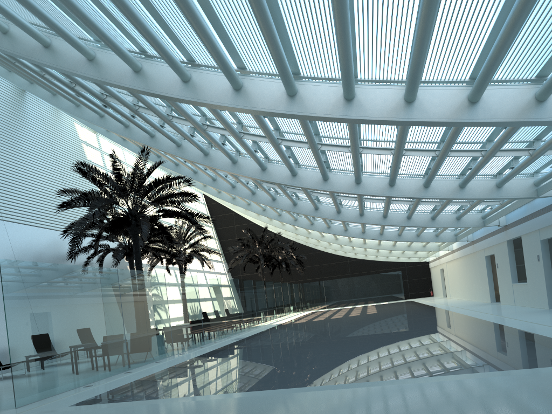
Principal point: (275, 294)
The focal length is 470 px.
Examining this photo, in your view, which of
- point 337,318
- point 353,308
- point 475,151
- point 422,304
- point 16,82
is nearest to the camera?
point 475,151

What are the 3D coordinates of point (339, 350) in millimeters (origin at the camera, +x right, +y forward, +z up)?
(1544, 11458, -1357)

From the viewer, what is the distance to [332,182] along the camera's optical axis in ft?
45.4

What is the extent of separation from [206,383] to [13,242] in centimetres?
1357

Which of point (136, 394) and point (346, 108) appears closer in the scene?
point (346, 108)

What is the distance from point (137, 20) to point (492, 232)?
59.8ft

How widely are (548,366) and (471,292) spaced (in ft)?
69.9

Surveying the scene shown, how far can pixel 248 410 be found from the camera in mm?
5929

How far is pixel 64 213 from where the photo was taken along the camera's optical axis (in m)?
22.4

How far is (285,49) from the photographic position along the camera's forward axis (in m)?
7.07

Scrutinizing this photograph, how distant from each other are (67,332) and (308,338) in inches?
312

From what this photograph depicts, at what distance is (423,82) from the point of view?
752 cm

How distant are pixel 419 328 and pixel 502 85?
8.58 m

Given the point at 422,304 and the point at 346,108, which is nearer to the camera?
the point at 346,108

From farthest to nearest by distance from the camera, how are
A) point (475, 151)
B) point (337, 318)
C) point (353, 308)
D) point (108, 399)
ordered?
point (353, 308) → point (337, 318) → point (475, 151) → point (108, 399)

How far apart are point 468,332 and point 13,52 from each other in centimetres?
1169

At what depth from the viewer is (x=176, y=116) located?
11.6 meters

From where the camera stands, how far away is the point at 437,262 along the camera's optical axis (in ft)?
123

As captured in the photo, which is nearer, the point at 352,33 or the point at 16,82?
the point at 352,33

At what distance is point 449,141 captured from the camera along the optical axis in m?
9.23

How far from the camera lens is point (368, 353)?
403 inches

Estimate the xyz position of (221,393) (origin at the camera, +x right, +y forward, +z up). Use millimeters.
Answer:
(-884, 7596, -1597)

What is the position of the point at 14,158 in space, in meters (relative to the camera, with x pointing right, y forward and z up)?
(-11.23, 20.22, 5.86)
